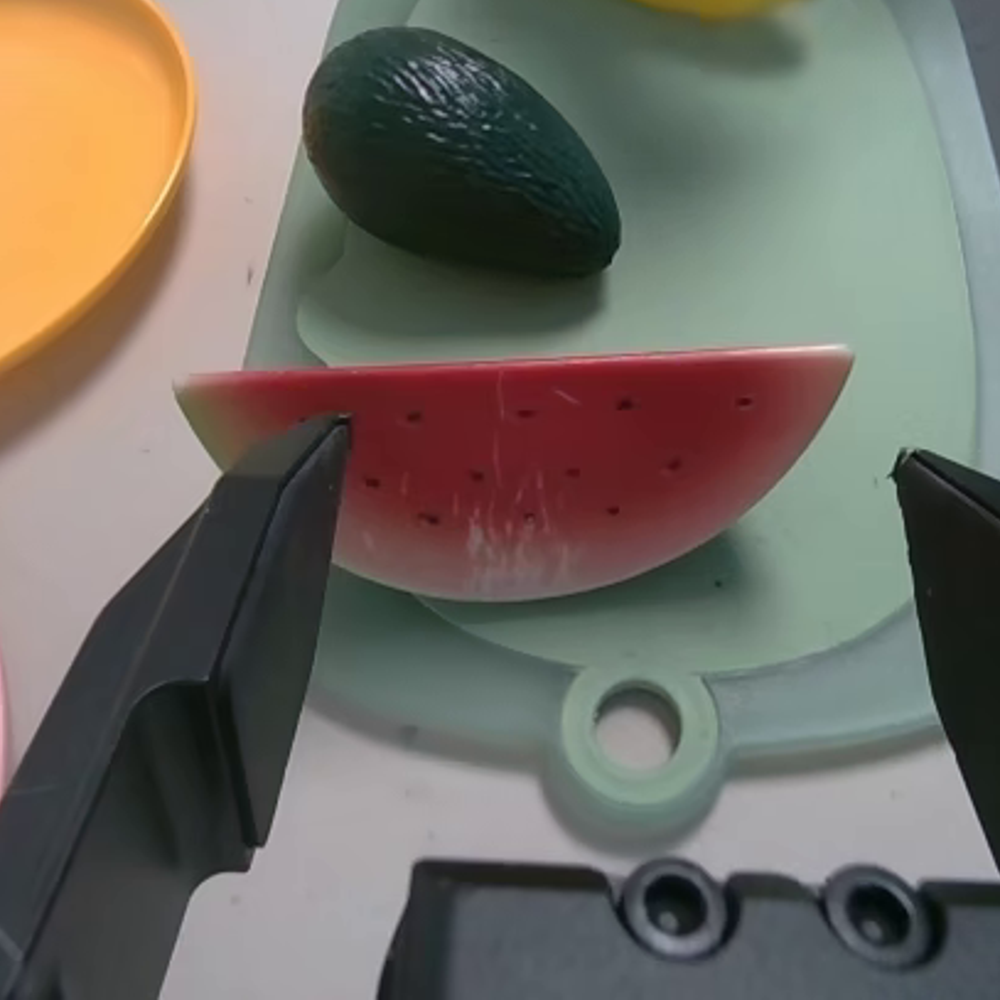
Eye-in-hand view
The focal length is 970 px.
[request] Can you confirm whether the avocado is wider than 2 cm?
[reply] Yes.
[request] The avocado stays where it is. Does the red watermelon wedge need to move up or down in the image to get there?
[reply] up
